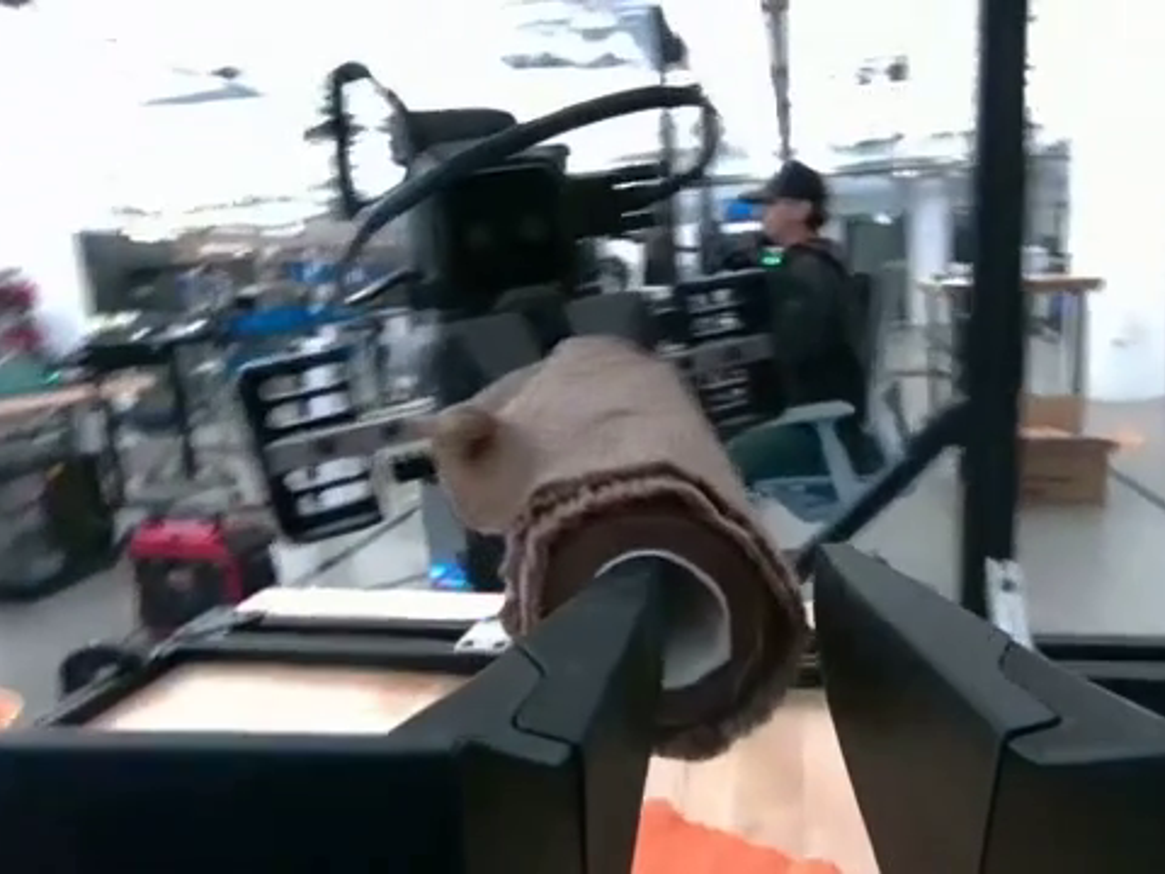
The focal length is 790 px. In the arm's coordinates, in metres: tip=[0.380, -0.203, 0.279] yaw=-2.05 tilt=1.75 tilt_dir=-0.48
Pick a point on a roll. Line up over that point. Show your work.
Roll: pixel (637, 523)
Spot straight below the gripper: (737, 608)
Offset right in the image ≈ -0.013 m
Offset up in the image ≈ -0.005 m (measured parallel to the ground, though from here the point appears above the landing spot)
Image right, in the arm's axes = (cos(yaw), sin(yaw)) = (cos(-2.05), sin(-2.05)) = (-0.461, -0.887)
Image up, in the arm's axes = (-sin(yaw), cos(yaw)) = (0.887, -0.461)
Move = offset right * image right + offset up * image up = -0.013 * (-0.461, -0.887) + (-0.005) * (0.887, -0.461) = (0.002, 0.014) m
Target = tip + move = (0.380, -0.203) + (0.002, 0.014) = (0.382, -0.189) m
Distance to move = sqrt(0.002^2 + 0.014^2) = 0.014 m
Lined up before moving (within 0.02 m)? 0.014 < 0.02, so yes
